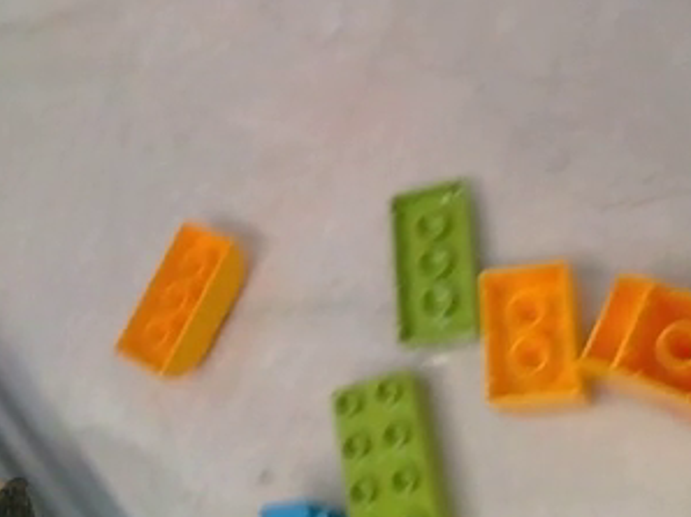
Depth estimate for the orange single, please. roughly 39.5 cm
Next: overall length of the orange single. roughly 6.4 cm
